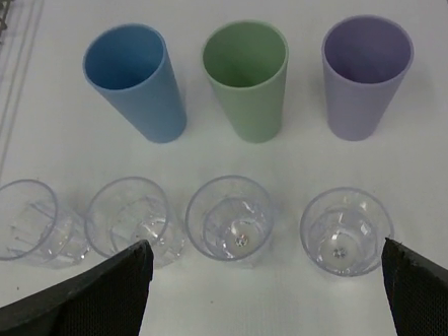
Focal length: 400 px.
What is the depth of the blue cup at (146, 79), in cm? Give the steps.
True size ≈ 12.9 cm
Endpoints: (101, 34), (185, 119)
Apparent size = sqrt((185 - 101)^2 + (119 - 34)^2) = 120 px
Distance = focal length * true size / apparent size = 400 * 12.9 / 120 = 43.0 cm
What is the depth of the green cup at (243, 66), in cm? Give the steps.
True size ≈ 13.0 cm
Endpoints: (237, 134), (248, 20)
Apparent size = sqrt((248 - 237)^2 + (134 - 20)^2) = 115 px
Distance = focal length * true size / apparent size = 400 * 13.0 / 115 = 45.2 cm
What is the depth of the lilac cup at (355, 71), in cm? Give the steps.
True size ≈ 12.6 cm
Endpoints: (328, 123), (384, 19)
Apparent size = sqrt((384 - 328)^2 + (123 - 19)^2) = 118 px
Distance = focal length * true size / apparent size = 400 * 12.6 / 118 = 42.7 cm
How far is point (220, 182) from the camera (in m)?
0.384
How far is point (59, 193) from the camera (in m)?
0.486
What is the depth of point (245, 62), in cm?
44.0
